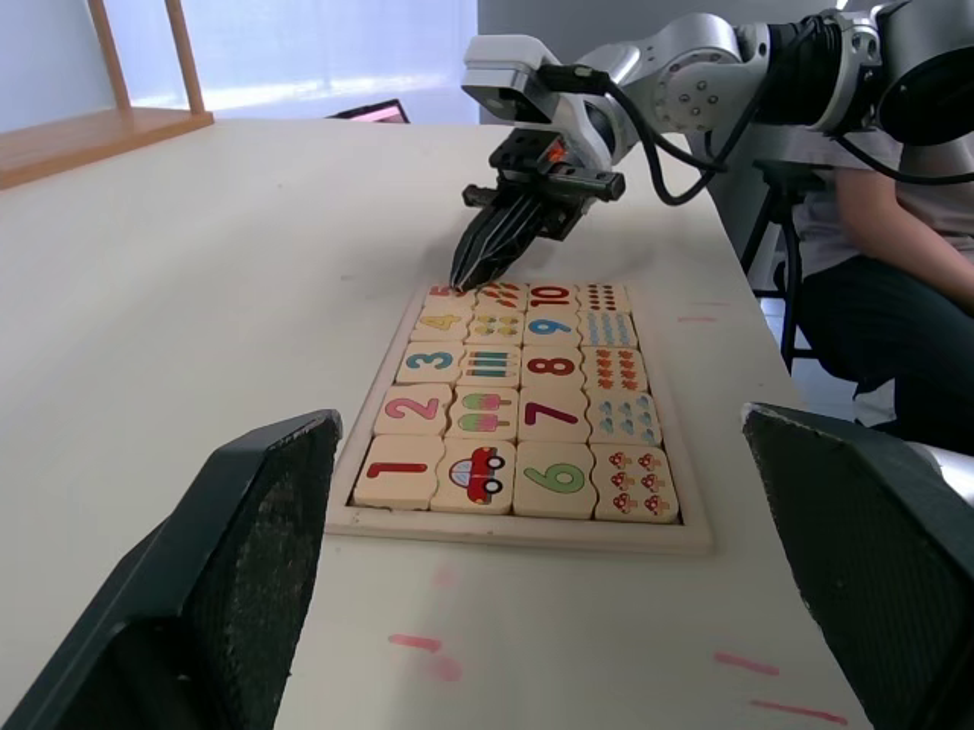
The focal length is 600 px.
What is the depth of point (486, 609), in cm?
17.4
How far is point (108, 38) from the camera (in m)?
0.738
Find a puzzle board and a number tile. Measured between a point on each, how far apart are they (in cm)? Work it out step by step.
Puzzle board: pixel (519, 425), depth ≈ 23.9 cm
Number tile: pixel (553, 482), depth ≈ 21.2 cm
Difference across the image ≈ 2.0 cm
Depth difference = 23.9 - 21.2 = 2.7 cm
Total distance = sqrt(difference across the image^2 + depth difference^2) = sqrt(2.0^2 + 2.7^2) = 3.4 cm
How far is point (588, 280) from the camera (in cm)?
36.6
